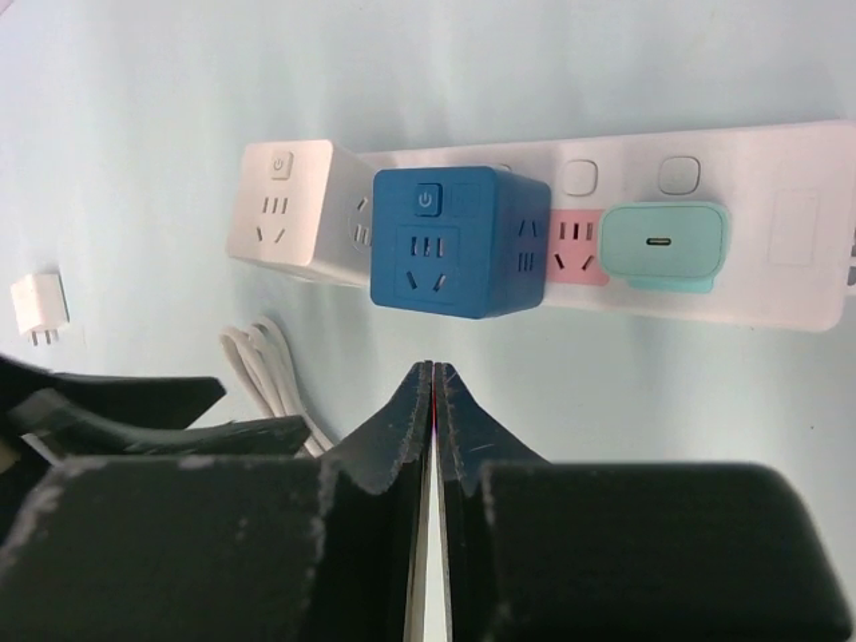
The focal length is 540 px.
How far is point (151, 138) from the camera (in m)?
0.492
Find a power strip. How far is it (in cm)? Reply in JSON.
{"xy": [749, 202], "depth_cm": 24.0}
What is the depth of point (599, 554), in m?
0.040
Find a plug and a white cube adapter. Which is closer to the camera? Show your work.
Plug: at (455, 261), depth ≈ 22.8 cm
White cube adapter: at (298, 213), depth ≈ 25.3 cm
Depths: 22.8 < 25.3
Closer: plug
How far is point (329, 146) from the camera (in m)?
0.245
